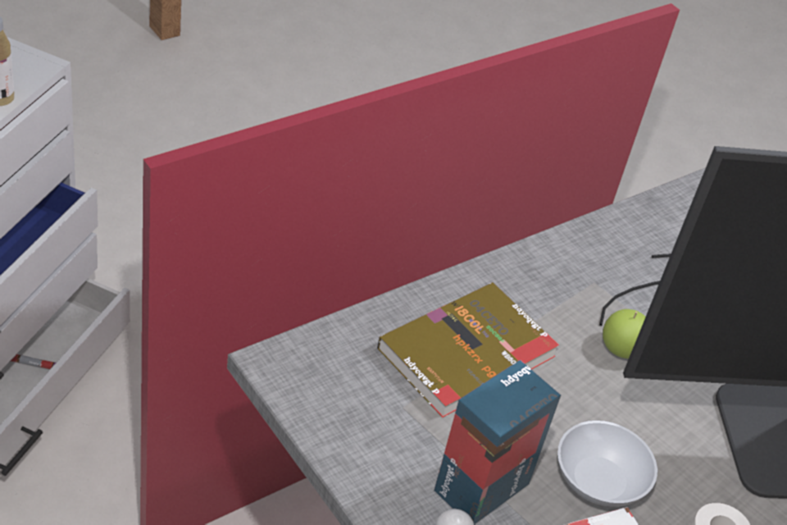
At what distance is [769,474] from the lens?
1496 millimetres

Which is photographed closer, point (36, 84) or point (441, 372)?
point (441, 372)

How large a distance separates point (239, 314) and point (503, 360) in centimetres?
44.1

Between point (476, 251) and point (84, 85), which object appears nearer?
point (476, 251)

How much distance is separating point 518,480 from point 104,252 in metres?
1.382

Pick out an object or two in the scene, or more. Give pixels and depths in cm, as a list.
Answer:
- box (496, 440): 129.3 cm
- book (465, 346): 155.8 cm

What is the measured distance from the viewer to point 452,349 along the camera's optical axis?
1551 millimetres

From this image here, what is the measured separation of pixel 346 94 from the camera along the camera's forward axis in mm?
3056

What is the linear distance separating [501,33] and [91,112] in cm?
110.8

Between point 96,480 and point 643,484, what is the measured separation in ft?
3.535

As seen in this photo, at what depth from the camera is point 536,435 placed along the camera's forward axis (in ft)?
4.470

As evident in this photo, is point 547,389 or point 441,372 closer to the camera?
point 547,389

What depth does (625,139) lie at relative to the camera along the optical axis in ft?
6.945

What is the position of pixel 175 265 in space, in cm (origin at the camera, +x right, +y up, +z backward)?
(-28.4, -0.4, -166.1)

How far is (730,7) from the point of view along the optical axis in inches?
142.07

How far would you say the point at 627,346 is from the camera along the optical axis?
1.576 metres

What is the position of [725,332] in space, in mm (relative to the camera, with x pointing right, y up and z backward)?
(365, -77, -1396)

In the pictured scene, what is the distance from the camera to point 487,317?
5.249 ft
